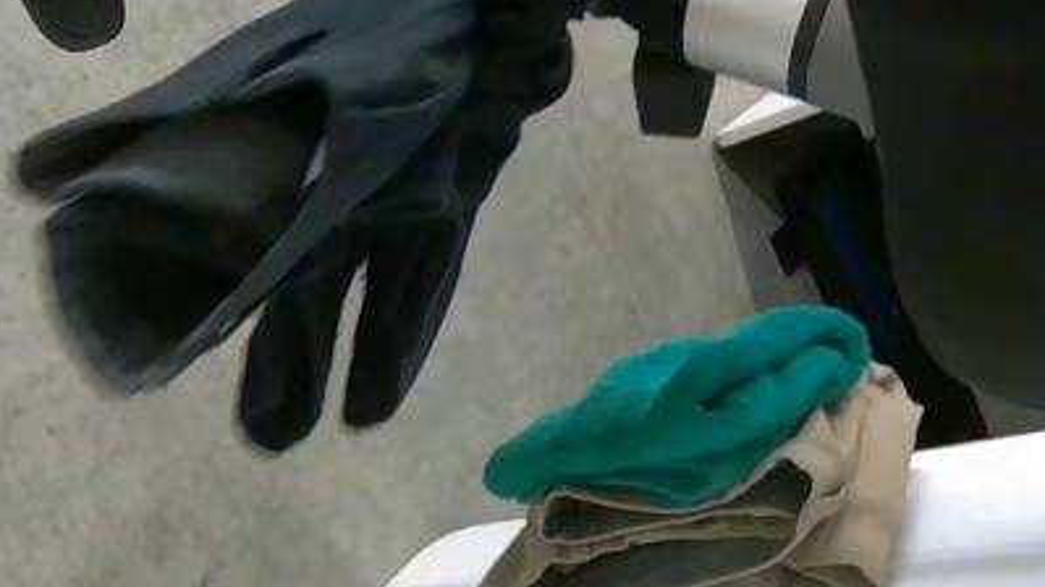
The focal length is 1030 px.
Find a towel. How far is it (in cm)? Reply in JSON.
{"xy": [684, 415], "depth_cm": 54.2}
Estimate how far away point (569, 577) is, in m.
0.61
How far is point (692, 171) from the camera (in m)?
1.65
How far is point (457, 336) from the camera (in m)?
1.07
